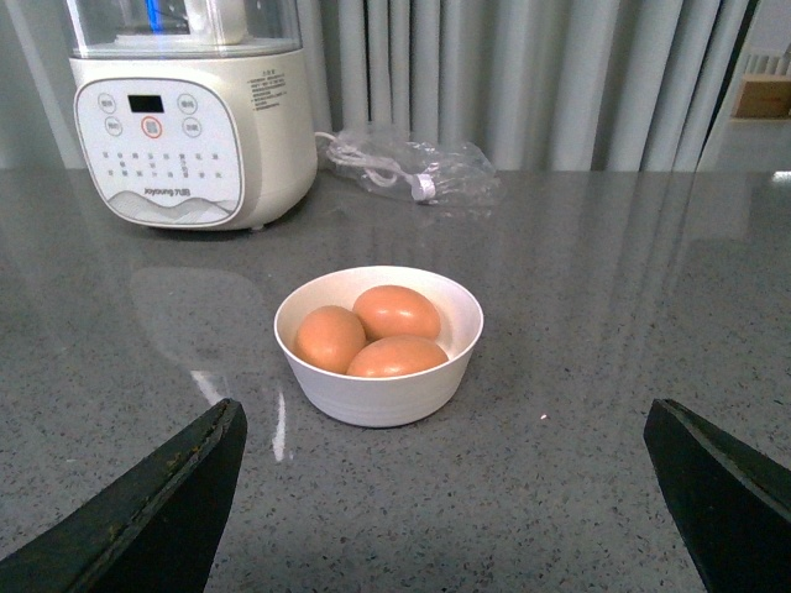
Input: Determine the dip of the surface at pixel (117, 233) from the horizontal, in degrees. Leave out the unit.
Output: 0
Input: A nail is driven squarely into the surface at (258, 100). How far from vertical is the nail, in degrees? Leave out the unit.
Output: 87
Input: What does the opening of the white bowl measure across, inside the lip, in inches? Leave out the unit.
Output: 4.3
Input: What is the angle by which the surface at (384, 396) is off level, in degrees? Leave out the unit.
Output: 75
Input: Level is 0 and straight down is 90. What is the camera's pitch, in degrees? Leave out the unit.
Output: 30
